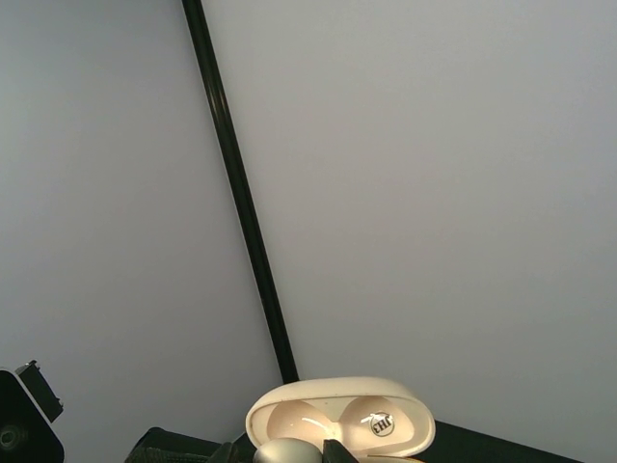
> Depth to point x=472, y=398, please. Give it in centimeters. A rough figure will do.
73cm.
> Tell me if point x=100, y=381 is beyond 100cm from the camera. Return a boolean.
False
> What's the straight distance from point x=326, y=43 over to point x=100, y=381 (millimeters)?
690mm.
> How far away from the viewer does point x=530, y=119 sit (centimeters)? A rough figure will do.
56cm.
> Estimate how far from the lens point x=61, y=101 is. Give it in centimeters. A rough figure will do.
66cm.
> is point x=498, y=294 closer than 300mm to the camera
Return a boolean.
False
